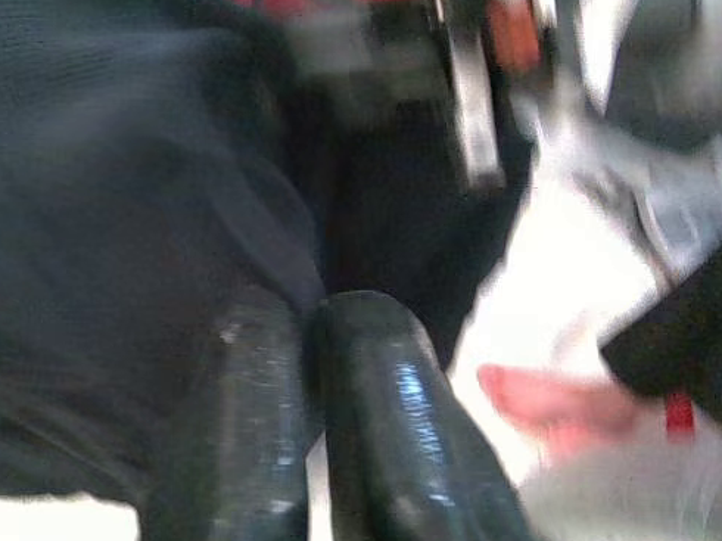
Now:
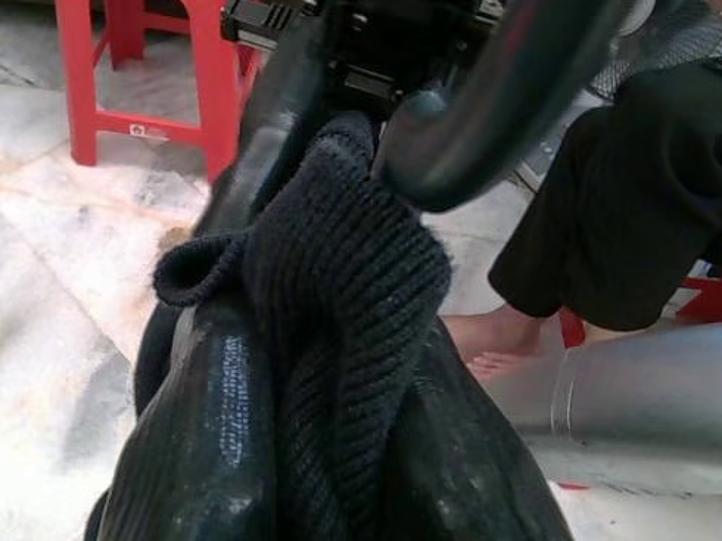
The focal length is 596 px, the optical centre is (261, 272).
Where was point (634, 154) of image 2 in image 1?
out of view
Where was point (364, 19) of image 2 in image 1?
moved
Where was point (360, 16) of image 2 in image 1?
moved
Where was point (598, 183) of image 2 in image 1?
out of view
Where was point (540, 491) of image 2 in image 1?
on the gripper
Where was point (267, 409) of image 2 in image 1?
on the gripper
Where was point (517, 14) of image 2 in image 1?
moved
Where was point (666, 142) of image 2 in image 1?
out of view
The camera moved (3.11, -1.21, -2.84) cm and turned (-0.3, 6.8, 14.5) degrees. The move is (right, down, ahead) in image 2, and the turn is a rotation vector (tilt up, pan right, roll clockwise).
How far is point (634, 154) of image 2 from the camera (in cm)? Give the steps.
Same point in image 1: out of view, so can't triangulate
Estimated depth ≈ 59.3 cm
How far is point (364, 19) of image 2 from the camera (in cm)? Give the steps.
Same point in image 1: it moved, so can't triangulate
Estimated depth ≈ 14.4 cm
